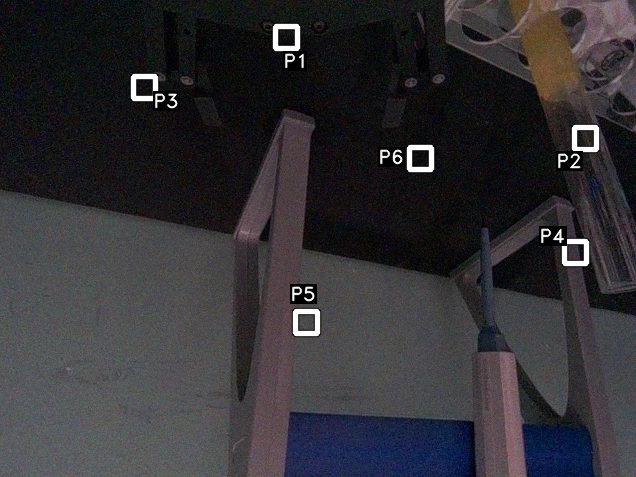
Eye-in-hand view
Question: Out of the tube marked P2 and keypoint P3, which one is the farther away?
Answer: keypoint P3

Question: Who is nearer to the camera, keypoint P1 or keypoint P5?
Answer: keypoint P1

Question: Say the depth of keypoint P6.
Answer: approx. 34.0 cm

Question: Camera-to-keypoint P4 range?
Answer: approx. 36.9 cm

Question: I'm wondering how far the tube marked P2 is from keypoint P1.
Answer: approx. 18.2 cm

